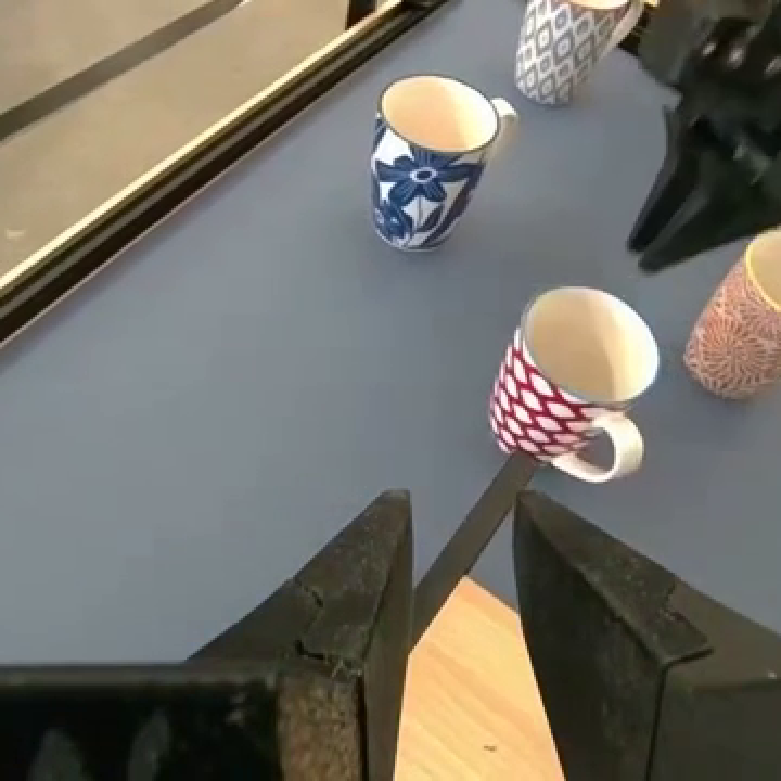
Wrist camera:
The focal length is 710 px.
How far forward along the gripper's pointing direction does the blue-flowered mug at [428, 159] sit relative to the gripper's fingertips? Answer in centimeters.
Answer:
39.9
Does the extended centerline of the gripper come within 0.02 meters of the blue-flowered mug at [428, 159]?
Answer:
Nope.
